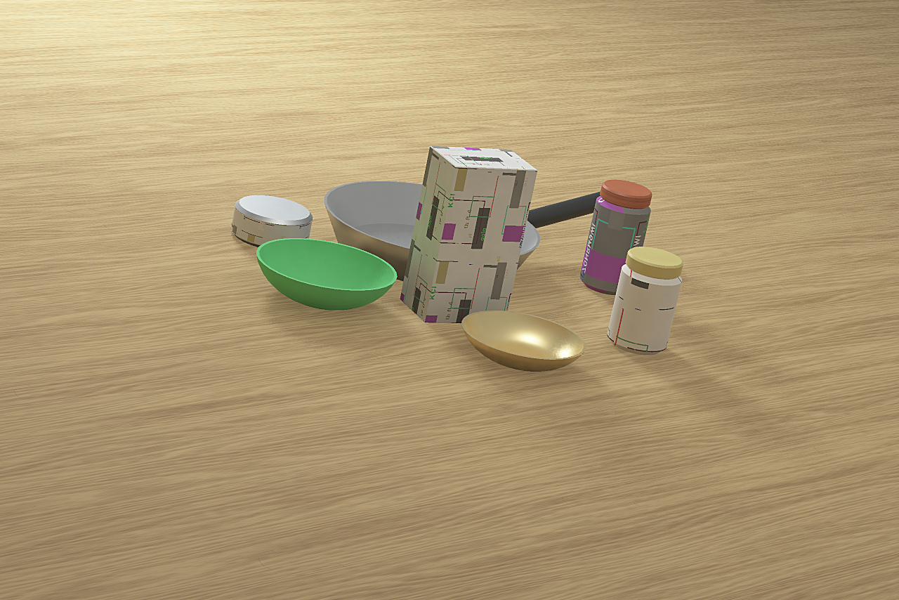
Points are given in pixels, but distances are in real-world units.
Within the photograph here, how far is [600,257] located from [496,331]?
0.795 feet

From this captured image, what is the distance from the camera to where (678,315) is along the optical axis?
3114 millimetres

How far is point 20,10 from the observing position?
3.774m

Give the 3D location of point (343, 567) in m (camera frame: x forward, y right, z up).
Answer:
(2.348, -0.087, -0.219)

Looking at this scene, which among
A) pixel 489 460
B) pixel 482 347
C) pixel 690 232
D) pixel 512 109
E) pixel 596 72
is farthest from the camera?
pixel 596 72

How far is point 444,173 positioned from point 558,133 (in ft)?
2.708

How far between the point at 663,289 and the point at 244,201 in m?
0.473

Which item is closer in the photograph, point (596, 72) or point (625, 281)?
point (625, 281)

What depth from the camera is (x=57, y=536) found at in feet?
7.550

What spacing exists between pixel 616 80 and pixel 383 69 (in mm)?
370

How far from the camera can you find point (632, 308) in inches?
116.21

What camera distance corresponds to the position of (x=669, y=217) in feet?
11.323

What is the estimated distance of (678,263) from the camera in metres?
2.952

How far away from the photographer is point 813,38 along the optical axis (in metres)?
4.512

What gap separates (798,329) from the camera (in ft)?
10.316

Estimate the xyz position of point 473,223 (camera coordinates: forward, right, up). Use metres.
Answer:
(2.916, 0.024, 0.078)

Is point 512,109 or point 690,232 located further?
point 512,109

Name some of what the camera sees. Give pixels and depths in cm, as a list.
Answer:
- box (467, 232): 291.7 cm
- bowl (522, 340): 292.4 cm
